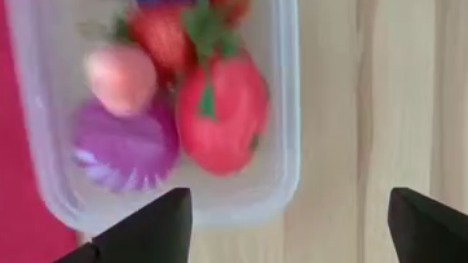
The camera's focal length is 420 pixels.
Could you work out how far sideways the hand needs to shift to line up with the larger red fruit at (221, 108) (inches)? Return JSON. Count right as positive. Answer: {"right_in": -1.0}
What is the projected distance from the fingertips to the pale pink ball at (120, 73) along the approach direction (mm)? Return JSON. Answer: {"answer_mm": 76}
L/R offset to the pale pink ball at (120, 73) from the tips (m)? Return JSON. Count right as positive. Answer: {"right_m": -0.066}
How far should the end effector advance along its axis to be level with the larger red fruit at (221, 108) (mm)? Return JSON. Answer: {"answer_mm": 89}
